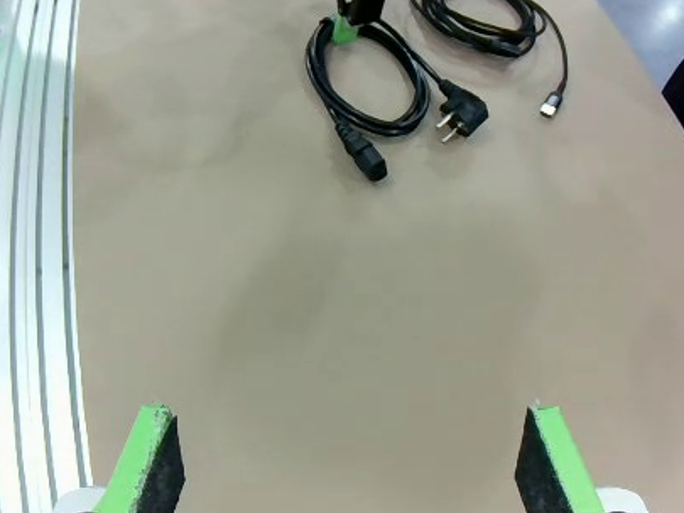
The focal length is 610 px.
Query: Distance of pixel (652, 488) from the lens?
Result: About 0.388 metres
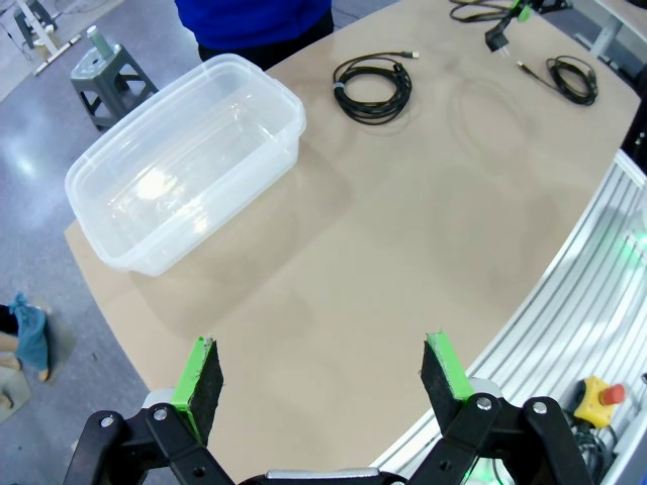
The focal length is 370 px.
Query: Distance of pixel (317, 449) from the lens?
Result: About 0.418 metres
